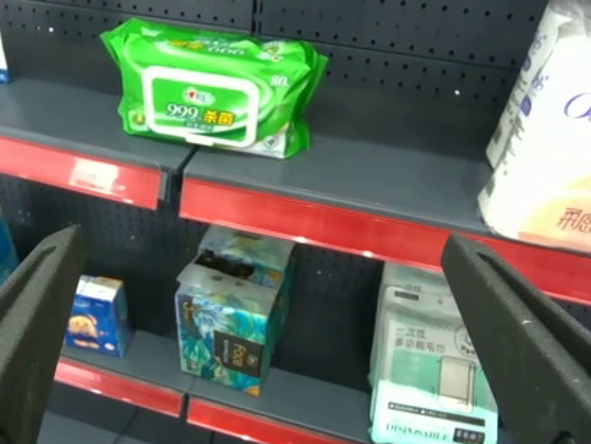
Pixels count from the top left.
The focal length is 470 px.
**Suppose each object is pasted where the other one was. Is the tissue pack now to the right or left of the green packet at column 217, row 86?
Options: left | right**
right

**Suppose the tissue pack is dragged straight away from the green packet at column 217, row 86. Which way does it move in the camera's view, left or right?
Options: left | right**
left

**If depth keying removed only the more distant of the tissue pack and the green packet at column 217, row 86, would the green packet at column 217, row 86 stay in the picture?
Options: yes | no**
yes

**Which of the green packet at column 217, row 86 or the tissue pack would a ball rolled straight from the camera at constant speed take longer to hit, if aimed at each in turn?
Options: the green packet | the tissue pack**
the tissue pack

